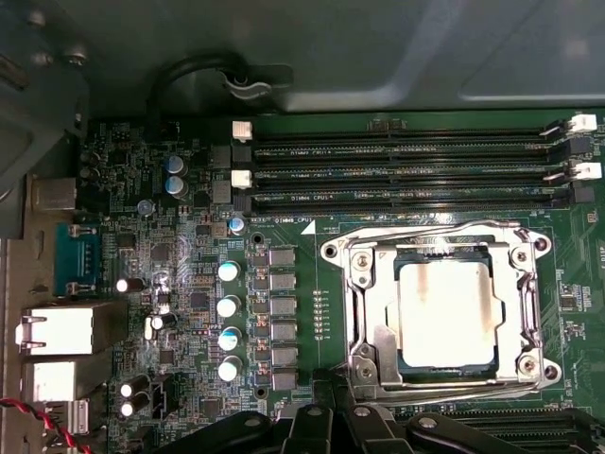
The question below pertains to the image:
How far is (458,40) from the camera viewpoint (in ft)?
0.40

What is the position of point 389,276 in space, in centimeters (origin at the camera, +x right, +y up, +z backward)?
(3.7, -1.9, -15.8)

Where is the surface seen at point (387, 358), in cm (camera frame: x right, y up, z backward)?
(3.6, -5.3, -15.6)

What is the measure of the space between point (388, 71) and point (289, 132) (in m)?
0.05

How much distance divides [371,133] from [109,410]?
16.7 centimetres

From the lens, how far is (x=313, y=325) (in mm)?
163

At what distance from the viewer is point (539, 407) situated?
0.16m

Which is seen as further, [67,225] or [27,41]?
[67,225]

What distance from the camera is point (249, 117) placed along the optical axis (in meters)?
0.17

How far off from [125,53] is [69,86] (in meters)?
0.02

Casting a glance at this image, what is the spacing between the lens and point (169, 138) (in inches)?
6.69

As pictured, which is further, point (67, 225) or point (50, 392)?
point (67, 225)

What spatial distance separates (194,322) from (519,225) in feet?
0.49

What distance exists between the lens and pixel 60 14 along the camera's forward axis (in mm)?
102

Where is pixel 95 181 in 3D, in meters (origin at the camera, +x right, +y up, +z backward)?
(-0.093, 0.023, -0.167)

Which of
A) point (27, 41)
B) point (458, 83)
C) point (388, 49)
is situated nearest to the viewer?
point (27, 41)

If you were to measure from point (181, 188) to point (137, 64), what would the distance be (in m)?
0.05

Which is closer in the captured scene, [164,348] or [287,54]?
[287,54]

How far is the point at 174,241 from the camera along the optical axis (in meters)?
0.17

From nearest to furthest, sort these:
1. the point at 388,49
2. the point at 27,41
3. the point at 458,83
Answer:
the point at 27,41 → the point at 388,49 → the point at 458,83

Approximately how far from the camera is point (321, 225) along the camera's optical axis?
167mm

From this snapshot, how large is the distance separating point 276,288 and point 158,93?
3.47 inches

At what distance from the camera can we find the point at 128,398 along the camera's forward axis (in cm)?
15.0
